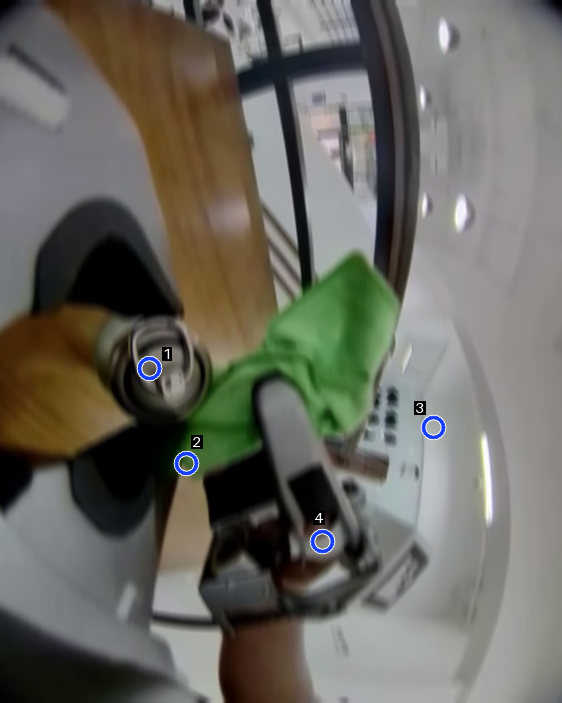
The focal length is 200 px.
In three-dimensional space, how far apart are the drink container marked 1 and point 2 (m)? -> 0.06
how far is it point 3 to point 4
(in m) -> 3.98
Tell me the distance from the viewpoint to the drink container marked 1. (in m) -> 0.08
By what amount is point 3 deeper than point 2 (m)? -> 2.72
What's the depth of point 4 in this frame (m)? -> 0.08
